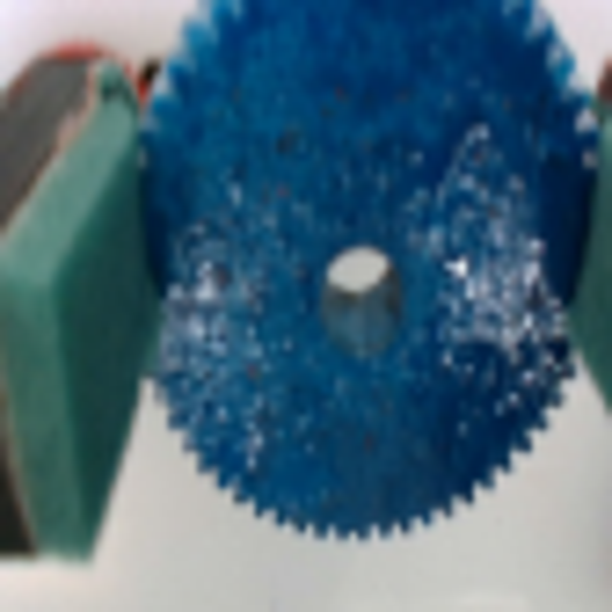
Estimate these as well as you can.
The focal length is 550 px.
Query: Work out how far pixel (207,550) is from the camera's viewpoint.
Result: 18.8 centimetres
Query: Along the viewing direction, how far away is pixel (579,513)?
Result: 19.2 centimetres
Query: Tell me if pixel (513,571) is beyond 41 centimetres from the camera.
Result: no
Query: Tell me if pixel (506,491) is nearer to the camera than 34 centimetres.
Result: yes
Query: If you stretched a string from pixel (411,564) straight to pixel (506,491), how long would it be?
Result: 4.5 centimetres
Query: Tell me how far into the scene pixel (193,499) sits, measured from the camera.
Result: 18.7 centimetres
